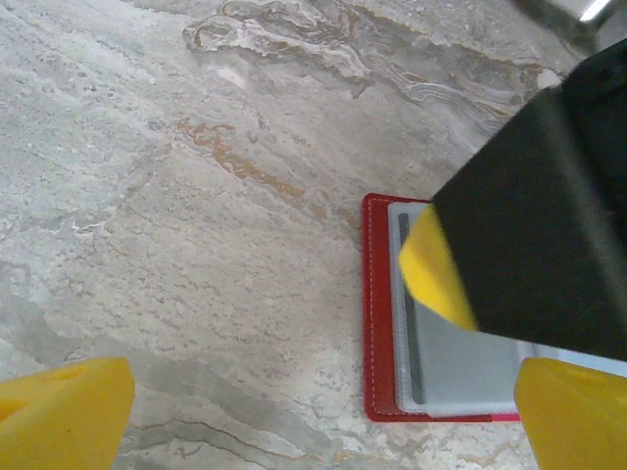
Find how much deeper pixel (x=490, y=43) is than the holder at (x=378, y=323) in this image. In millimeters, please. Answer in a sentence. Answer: The camera's distance to pixel (x=490, y=43) is greater than its distance to the holder at (x=378, y=323) by 69 mm.
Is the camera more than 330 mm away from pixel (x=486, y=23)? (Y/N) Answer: N
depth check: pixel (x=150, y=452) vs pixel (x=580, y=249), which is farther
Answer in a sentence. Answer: Between pixel (x=150, y=452) and pixel (x=580, y=249), the one lying at greater depth is pixel (x=150, y=452).
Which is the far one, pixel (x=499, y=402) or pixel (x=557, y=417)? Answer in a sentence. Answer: Between pixel (x=499, y=402) and pixel (x=557, y=417), the object deeper in the scene is pixel (x=499, y=402).
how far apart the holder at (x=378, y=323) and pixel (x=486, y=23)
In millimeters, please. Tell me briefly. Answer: Straight-line distance, the holder at (x=378, y=323) to pixel (x=486, y=23): 213 mm.
